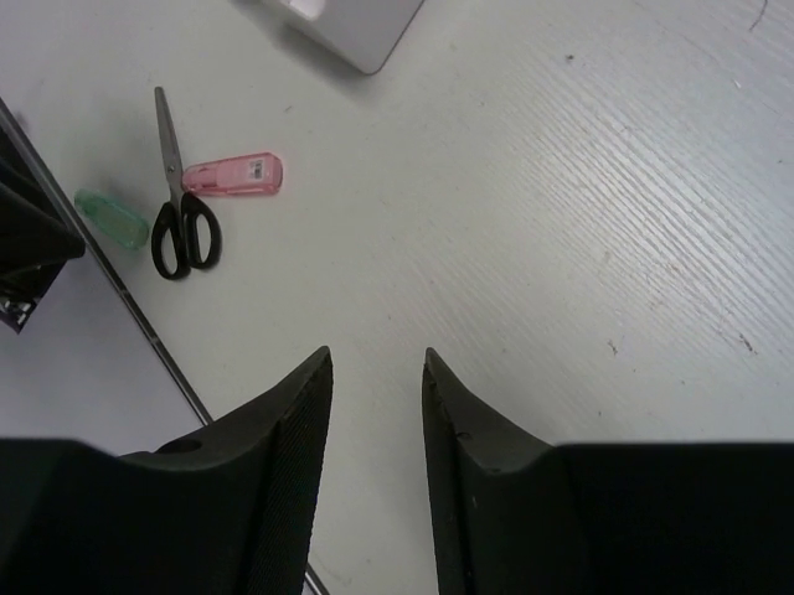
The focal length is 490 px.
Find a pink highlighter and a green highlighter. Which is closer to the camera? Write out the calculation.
Pink highlighter: pixel (249, 174), depth ≈ 33.8 cm
Green highlighter: pixel (117, 220), depth ≈ 39.4 cm
Comparison: 33.8 < 39.4
Closer: pink highlighter
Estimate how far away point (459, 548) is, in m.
0.070
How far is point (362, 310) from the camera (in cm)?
31.8
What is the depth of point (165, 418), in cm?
38.2
